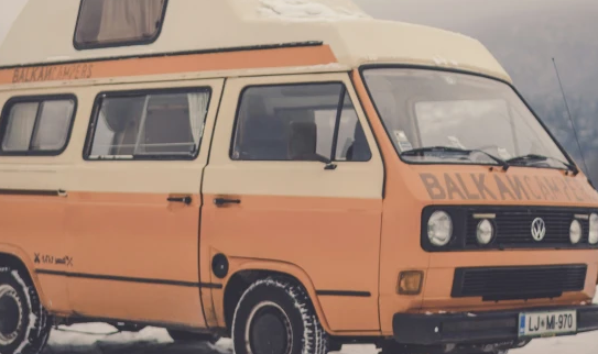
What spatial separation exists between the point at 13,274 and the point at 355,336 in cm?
374

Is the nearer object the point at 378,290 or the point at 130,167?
the point at 378,290

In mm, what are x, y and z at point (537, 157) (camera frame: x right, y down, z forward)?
(1747, -141, 8304)

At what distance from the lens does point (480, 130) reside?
327 inches

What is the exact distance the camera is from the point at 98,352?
35.0 feet

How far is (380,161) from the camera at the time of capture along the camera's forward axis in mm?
7521

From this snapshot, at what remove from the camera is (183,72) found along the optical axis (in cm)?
895

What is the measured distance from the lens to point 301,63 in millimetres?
8177

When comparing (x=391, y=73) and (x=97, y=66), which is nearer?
(x=391, y=73)

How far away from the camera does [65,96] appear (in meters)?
9.91

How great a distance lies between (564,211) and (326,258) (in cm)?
178

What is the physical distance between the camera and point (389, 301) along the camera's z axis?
293 inches

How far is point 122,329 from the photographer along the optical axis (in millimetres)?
9785

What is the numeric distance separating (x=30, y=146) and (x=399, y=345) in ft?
13.3

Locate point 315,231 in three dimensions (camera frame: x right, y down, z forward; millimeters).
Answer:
(113, 374, 7796)

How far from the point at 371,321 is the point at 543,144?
2.11m

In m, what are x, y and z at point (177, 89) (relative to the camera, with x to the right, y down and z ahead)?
(-0.96, -0.69, 8.96)

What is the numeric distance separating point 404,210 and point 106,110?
129 inches

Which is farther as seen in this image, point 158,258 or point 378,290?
point 158,258

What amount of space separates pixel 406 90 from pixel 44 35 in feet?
12.7

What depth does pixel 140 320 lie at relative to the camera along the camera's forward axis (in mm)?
9096
